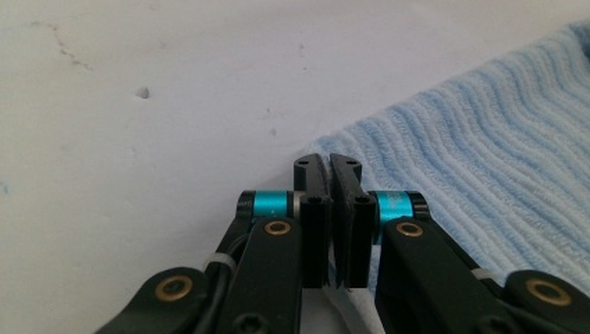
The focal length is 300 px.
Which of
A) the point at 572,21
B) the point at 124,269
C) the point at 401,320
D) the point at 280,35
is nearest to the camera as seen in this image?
the point at 401,320

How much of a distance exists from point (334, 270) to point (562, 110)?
0.179 metres

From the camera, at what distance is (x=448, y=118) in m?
0.140

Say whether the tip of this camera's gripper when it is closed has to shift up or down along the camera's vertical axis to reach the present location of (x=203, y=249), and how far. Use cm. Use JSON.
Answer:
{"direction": "down", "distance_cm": 2.0}

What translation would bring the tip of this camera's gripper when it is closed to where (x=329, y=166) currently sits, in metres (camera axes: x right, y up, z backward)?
(0.002, 0.008, 0.009)

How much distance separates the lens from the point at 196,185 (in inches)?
4.44

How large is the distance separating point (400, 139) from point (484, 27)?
0.156m

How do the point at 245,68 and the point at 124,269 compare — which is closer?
the point at 124,269

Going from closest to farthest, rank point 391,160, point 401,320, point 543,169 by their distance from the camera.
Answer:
point 401,320 → point 391,160 → point 543,169

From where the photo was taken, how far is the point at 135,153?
0.116 metres

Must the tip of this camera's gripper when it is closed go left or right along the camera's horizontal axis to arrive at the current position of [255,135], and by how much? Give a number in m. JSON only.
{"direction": "left", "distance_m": 0.027}

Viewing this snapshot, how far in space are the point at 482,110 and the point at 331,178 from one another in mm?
108

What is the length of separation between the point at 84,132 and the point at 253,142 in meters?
0.066

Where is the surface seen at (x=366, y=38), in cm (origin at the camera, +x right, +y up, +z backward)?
(4.3, 7.7, -18.1)

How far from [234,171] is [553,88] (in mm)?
199

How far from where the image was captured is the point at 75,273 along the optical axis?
0.091 metres

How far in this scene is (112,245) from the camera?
97 millimetres

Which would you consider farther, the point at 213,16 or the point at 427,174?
the point at 213,16

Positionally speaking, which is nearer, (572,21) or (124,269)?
(124,269)

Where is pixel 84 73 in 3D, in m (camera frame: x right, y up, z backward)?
(-0.093, 0.042, -0.133)

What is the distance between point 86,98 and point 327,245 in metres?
0.117

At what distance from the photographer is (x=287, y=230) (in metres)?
0.071

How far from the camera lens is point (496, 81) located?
0.165 metres

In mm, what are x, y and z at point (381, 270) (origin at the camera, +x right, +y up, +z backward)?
(21, -26, -75)

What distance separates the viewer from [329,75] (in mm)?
157

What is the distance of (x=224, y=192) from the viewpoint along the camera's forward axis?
0.113m

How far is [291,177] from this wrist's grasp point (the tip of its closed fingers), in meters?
0.013
